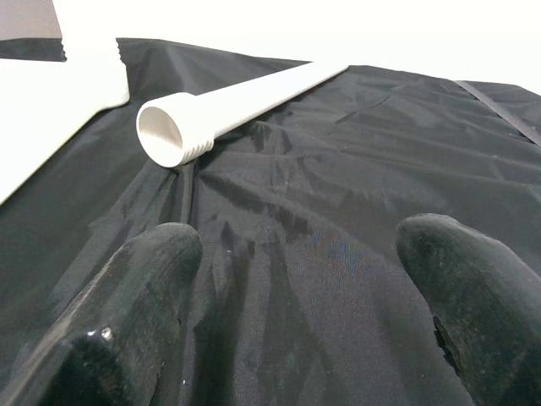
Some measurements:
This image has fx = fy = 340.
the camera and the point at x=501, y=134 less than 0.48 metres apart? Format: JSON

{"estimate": true}

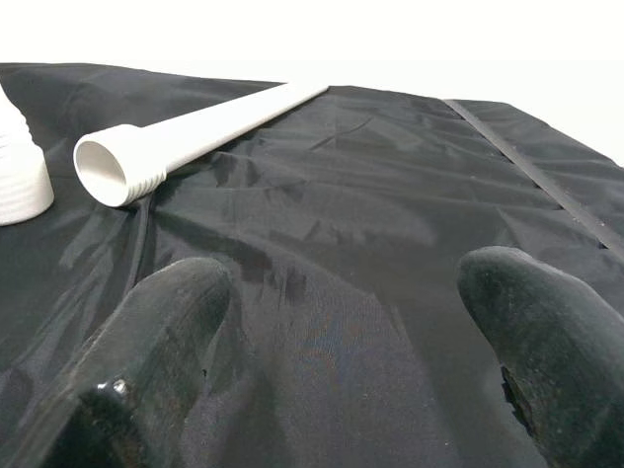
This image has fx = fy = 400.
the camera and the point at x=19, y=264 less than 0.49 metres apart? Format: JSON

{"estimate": true}

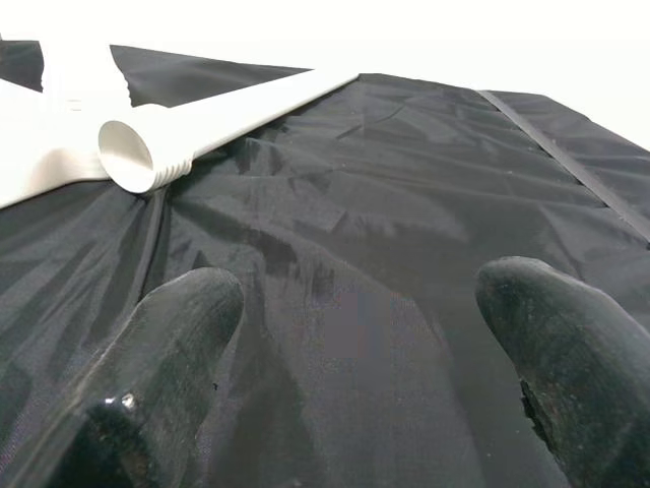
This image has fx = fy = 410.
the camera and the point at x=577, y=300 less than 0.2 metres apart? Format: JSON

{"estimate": true}

